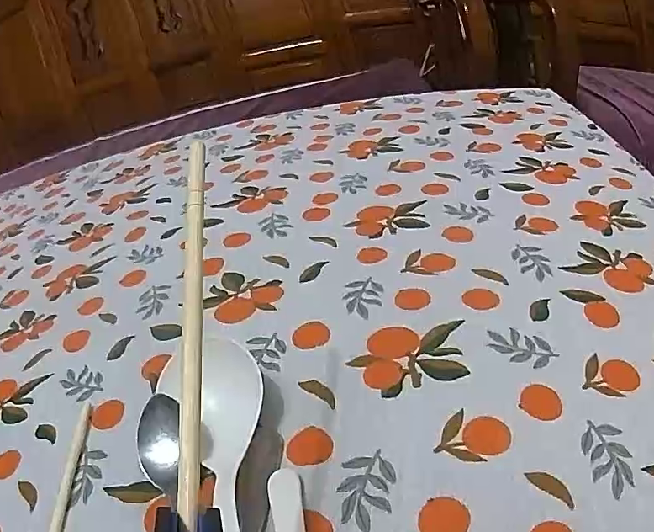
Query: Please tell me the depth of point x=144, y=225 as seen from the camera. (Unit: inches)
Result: 17.3 in
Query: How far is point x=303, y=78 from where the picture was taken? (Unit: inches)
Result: 47.2 in
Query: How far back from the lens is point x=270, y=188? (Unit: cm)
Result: 44.7 cm
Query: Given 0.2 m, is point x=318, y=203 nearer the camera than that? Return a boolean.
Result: false
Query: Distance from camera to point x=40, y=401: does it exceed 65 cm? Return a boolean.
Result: false
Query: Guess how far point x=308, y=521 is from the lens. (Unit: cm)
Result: 18.5 cm
